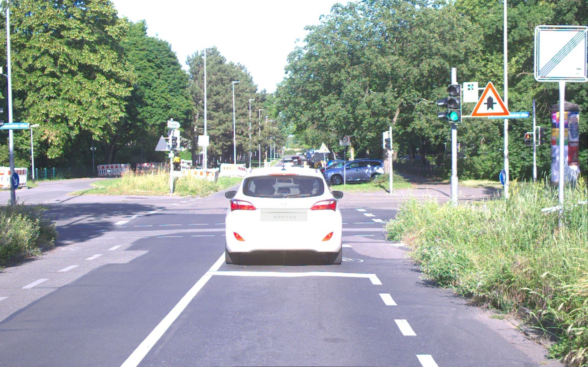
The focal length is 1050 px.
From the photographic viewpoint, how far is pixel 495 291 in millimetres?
10984

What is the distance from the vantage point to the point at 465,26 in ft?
184

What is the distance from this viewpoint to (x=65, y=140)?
77.7 meters

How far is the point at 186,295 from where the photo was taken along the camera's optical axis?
12392 mm

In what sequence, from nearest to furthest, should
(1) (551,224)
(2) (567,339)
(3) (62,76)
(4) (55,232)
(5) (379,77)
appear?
1. (2) (567,339)
2. (1) (551,224)
3. (4) (55,232)
4. (5) (379,77)
5. (3) (62,76)

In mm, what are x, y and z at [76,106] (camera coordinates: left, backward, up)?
(16222, -78928, 5453)

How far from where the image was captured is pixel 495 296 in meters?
11.0

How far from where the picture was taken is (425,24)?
2304 inches

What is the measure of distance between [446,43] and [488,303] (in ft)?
148

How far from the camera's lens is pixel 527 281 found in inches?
417

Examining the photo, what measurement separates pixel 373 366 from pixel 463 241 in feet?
21.4

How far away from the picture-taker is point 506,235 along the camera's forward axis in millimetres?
14383

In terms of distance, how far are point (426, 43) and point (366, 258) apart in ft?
129

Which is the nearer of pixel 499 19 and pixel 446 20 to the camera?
pixel 446 20

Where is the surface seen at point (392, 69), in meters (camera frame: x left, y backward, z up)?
(-5.23, -54.80, 5.70)

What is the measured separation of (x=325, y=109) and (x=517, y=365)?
4993cm

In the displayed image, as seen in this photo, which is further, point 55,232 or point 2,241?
point 55,232

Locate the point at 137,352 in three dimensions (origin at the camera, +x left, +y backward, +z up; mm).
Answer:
(1281, -8709, -1426)

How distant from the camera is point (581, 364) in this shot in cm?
784

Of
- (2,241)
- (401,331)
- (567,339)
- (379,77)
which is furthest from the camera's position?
(379,77)

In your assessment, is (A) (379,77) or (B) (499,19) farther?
(B) (499,19)

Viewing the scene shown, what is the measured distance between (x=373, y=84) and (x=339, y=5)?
5.50 metres

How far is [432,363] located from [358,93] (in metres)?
47.2
